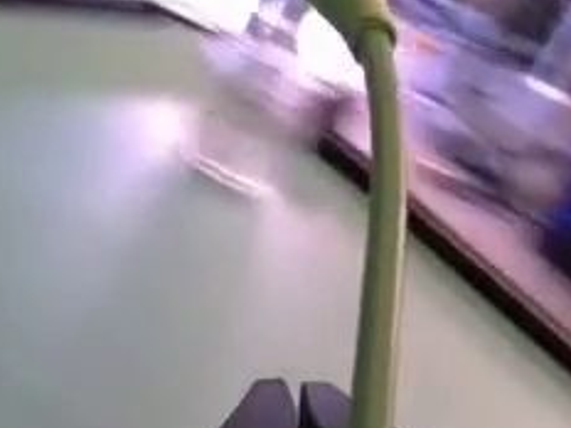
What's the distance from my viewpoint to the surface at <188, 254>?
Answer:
Its depth is about 0.415 meters.
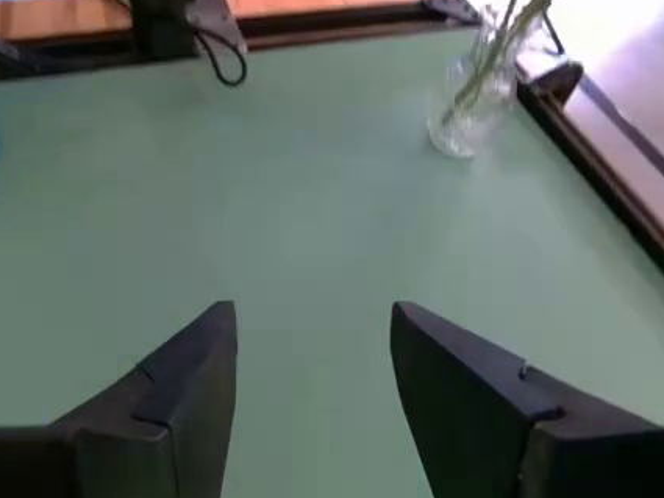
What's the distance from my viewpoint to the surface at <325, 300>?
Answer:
Its depth is about 0.391 meters.
